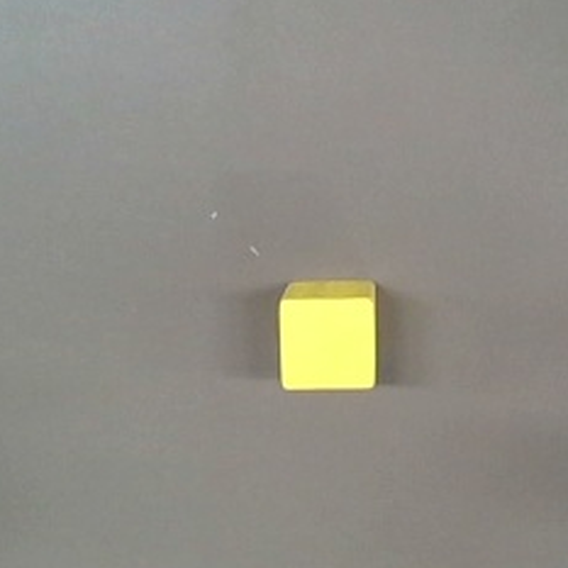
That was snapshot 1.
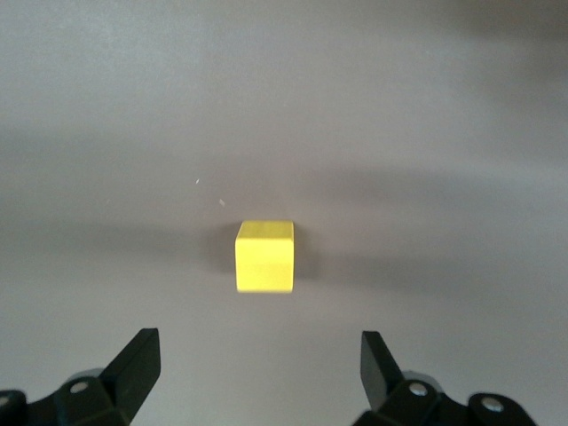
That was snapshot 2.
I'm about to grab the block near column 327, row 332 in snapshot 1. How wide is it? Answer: 0.052 m
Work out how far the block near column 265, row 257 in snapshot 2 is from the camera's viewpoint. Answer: 0.290 m
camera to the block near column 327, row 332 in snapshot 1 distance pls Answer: 0.496 m
